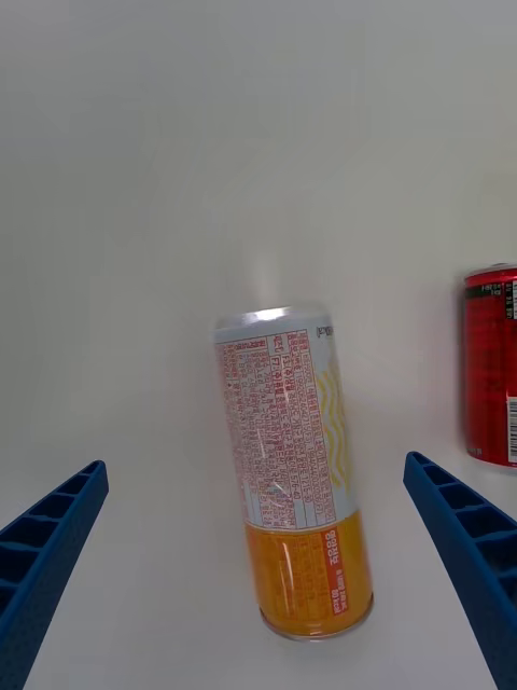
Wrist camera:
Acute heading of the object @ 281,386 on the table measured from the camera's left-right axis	81 deg
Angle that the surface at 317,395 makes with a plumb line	79 deg
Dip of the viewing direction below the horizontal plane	74 deg
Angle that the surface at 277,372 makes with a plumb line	69 deg
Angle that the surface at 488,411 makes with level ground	81 deg
